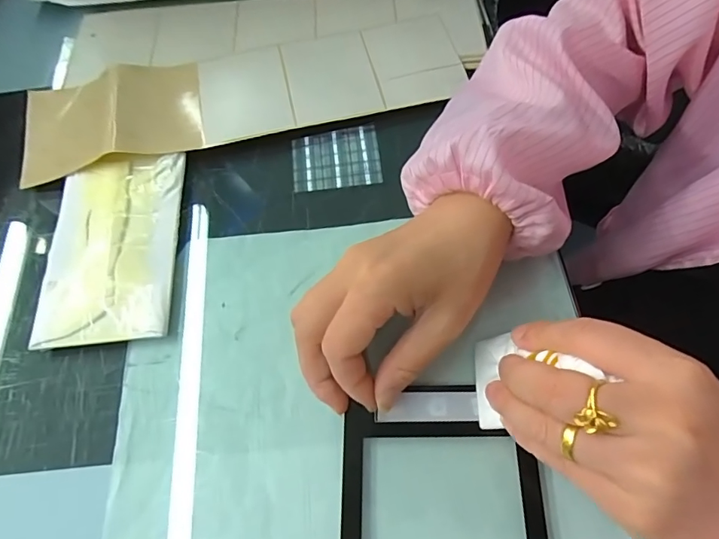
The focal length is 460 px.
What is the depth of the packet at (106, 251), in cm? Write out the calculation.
Opposite edges: (117, 157), (97, 345)
Real span: about 12.4 cm
Span in pixels = sqrt((117 - 97)^2 + (345 - 157)^2) = 189 px
Depth = focal length * real span / span in pixels = 460 * 12.4 / 189 = 30.2 cm
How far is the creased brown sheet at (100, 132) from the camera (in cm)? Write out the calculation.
Opposite edges: (24, 139), (199, 97)
Real span: about 13.7 cm
Span in pixels = sqrt((199 - 24)^2 + (139 - 97)^2) = 180 px
Depth = focal length * real span / span in pixels = 460 * 13.7 / 180 = 35.0 cm
